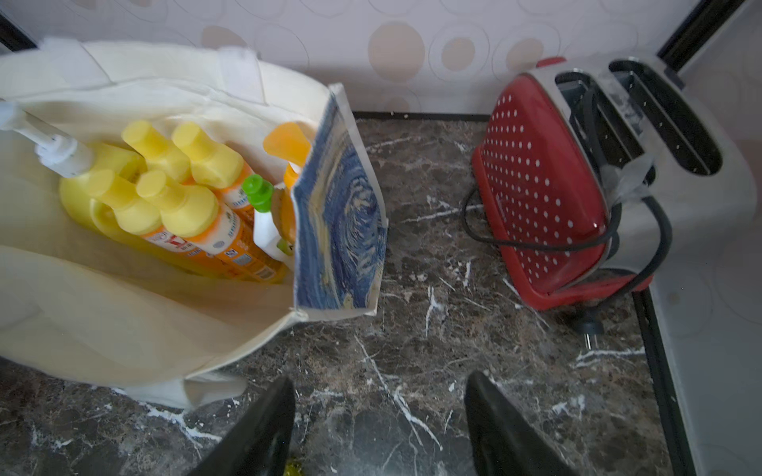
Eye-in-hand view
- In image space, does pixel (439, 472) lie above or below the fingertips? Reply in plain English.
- In the picture, pixel (439, 472) is below the fingertips.
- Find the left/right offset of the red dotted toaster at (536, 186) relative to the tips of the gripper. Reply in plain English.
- 18 cm to the right, more or less.
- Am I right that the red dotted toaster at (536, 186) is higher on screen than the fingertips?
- Yes.
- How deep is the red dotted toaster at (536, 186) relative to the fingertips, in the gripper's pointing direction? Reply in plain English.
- Still 23 cm.
